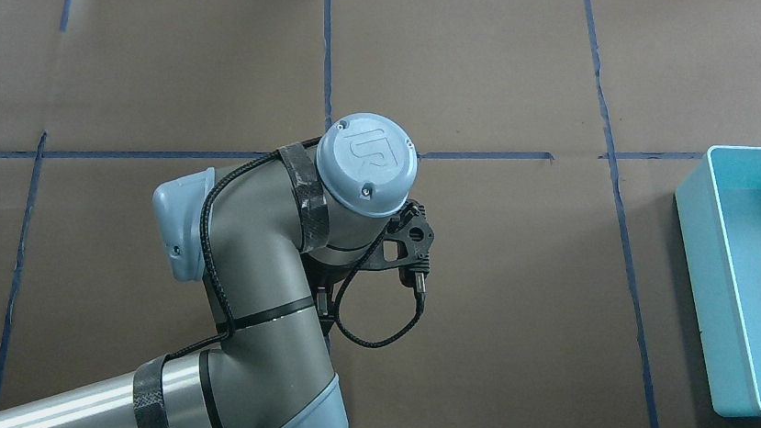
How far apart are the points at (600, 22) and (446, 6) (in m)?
0.24
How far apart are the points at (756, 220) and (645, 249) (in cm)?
15.8
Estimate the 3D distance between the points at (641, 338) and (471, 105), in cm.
39.0
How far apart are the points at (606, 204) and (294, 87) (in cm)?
46.7
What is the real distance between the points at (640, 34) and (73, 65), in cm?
84.9
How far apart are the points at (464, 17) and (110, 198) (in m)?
0.59
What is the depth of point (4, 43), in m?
0.96
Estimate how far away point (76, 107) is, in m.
0.93
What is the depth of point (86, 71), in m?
0.94
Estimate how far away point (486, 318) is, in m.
0.82
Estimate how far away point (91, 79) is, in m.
0.94
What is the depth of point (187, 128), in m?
0.91
